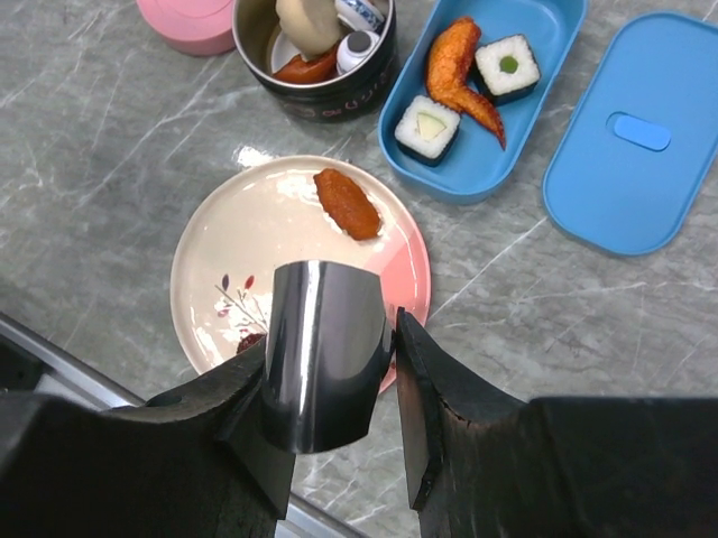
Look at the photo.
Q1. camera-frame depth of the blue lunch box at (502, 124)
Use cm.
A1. Roughly 33.8 cm.

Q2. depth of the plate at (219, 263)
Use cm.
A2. Roughly 36.1 cm.

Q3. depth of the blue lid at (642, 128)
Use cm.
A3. Roughly 32.8 cm.

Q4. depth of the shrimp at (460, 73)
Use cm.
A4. Roughly 33.5 cm.

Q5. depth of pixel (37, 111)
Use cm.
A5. Roughly 40.8 cm.

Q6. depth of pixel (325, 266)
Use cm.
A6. Roughly 9.7 cm.

